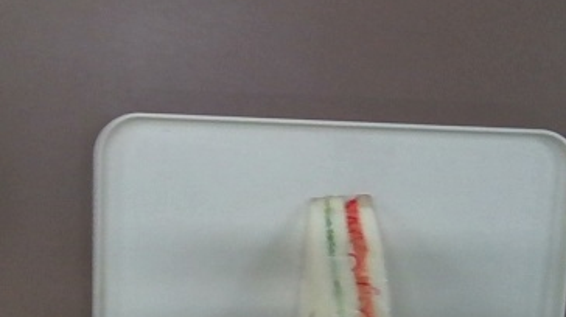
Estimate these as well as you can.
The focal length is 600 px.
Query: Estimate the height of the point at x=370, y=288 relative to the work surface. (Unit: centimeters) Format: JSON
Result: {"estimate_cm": 5.2}
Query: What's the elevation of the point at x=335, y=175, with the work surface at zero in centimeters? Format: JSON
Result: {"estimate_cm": 0.0}
